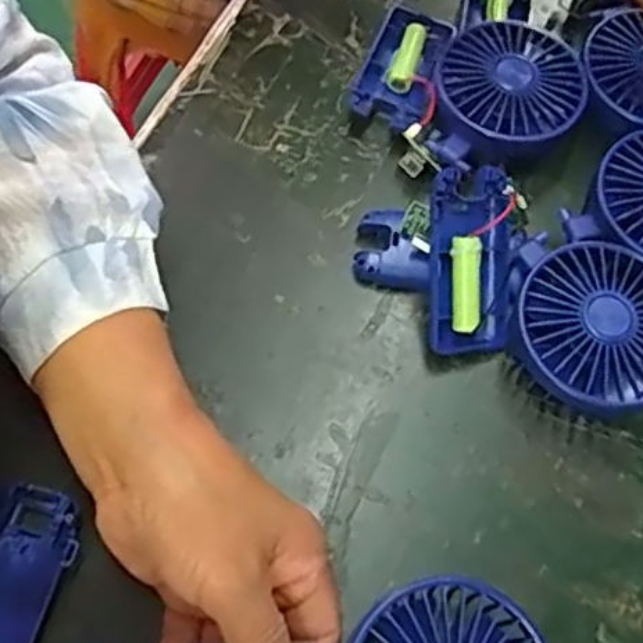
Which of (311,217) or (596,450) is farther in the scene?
(311,217)

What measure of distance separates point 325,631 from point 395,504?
0.227ft

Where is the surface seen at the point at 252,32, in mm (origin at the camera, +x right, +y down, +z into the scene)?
(-45, -188, 509)

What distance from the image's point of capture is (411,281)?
432 millimetres

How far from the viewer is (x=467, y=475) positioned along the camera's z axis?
0.398 m

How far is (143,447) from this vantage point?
12.44 inches

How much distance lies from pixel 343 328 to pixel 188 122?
0.531 feet

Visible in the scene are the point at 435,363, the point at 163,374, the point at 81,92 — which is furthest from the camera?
the point at 435,363

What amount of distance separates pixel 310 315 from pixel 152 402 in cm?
12.6

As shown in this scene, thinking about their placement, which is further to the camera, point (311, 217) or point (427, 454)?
point (311, 217)

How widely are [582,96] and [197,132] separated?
228 millimetres

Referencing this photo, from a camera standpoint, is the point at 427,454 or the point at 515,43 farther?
the point at 515,43

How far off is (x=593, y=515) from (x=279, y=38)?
34.1cm

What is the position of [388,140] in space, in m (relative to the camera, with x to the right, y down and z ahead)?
(0.041, -0.110, 0.476)

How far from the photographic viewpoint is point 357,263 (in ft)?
1.425

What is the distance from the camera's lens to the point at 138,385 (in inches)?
12.89

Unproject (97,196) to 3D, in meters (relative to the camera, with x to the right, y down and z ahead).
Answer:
(-0.099, -0.056, 0.360)

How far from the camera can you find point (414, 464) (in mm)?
399

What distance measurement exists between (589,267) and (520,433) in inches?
3.65

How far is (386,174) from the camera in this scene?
0.471 m

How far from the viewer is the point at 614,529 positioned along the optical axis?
0.385 m

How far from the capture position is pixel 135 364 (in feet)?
1.095

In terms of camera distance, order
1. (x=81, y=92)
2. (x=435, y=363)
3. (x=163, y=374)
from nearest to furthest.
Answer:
1. (x=163, y=374)
2. (x=81, y=92)
3. (x=435, y=363)
